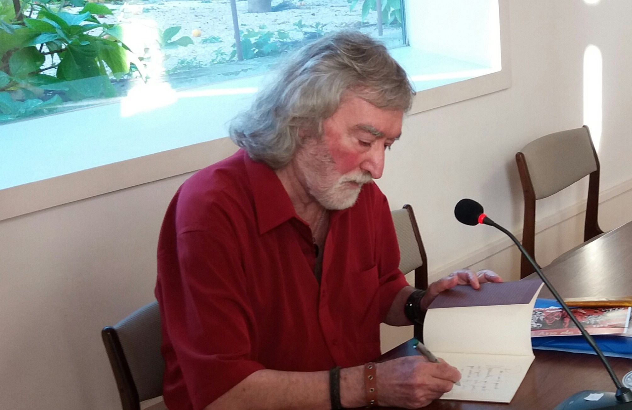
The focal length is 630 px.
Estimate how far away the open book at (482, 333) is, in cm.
121.0
